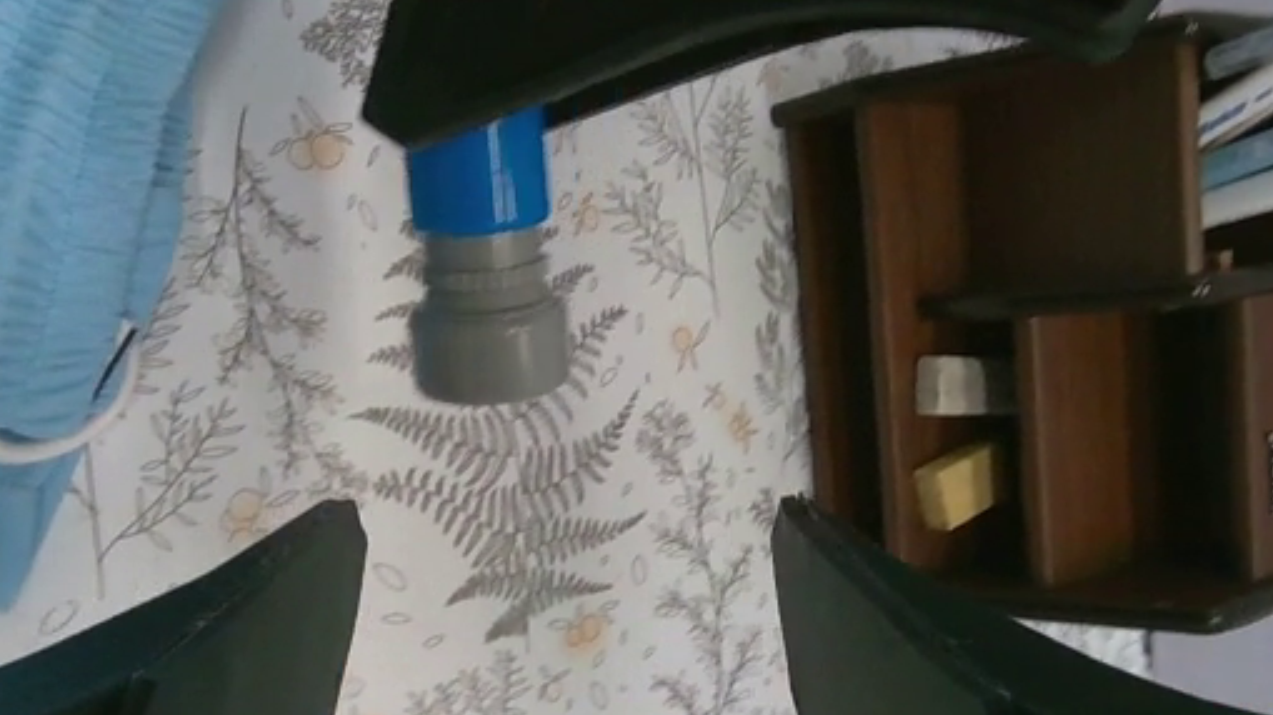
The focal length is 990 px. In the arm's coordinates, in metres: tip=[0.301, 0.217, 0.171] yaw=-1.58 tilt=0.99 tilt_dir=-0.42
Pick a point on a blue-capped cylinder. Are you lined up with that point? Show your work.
Blue-capped cylinder: pixel (486, 321)
Where the gripper would land if lowered straight down: (285, 457)
Offset right in the picture ≈ 0.006 m
Offset up in the picture ≈ 0.033 m
Picture right, in the arm's axes = (cos(yaw), sin(yaw)) = (cos(-1.58), sin(-1.58)) = (-0.009, -1.000)
Picture up, in the arm's axes = (-sin(yaw), cos(yaw)) = (1.000, -0.009)
Move = offset right × picture right + offset up × picture up = 0.006 × (-0.009, -1.000) + 0.033 × (1.000, -0.009) = (0.033, -0.006) m
New position = tip + move = (0.301, 0.217) + (0.033, -0.006) = (0.334, 0.211) m
Length of the move = √(0.033² + (-0.006)²) = 0.034 m
Lined up (within 0.02 m)? 0.034 ≥ 0.02, so no
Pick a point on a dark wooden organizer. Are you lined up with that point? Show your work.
Dark wooden organizer: pixel (999, 206)
Where the gripper would land if lowered straight down: (285, 457)
Offset right in the picture ≈ 0.229 m
Offset up in the picture ≈ 0.085 m
Picture right, in the arm's axes = (cos(yaw), sin(yaw)) = (cos(-1.58), sin(-1.58)) = (-0.009, -1.000)
Picture up, in the arm's axes = (-sin(yaw), cos(yaw)) = (1.000, -0.009)
Move = offset right × picture right + offset up × picture up = 0.229 × (-0.009, -1.000) + 0.085 × (1.000, -0.009) = (0.083, -0.230) m
New position = tip + move = (0.301, 0.217) + (0.083, -0.230) = (0.384, -0.013) m
Length of the move = √(0.083² + (-0.230)²) = 0.245 m
Lined up (within 0.02 m)? 0.245 ≥ 0.02, so no
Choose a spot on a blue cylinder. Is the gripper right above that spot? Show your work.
Blue cylinder: pixel (476, 183)
Where the gripper would land if lowered straight down: (285, 457)
Offset right in the picture ≈ 0.001 m
Offset up in the picture ≈ 0.057 m
Picture right, in the arm's axes = (cos(yaw), sin(yaw)) = (cos(-1.58), sin(-1.58)) = (-0.009, -1.000)
Picture up, in the arm's axes = (-sin(yaw), cos(yaw)) = (1.000, -0.009)
Move = offset right × picture right + offset up × picture up = 0.001 × (-0.009, -1.000) + 0.057 × (1.000, -0.009) = (0.057, -0.002) m
New position = tip + move = (0.301, 0.217) + (0.057, -0.002) = (0.358, 0.215) m
Length of the move = √(0.057² + (-0.002)²) = 0.057 m
Lined up (within 0.02 m)? 0.057 ≥ 0.02, so no
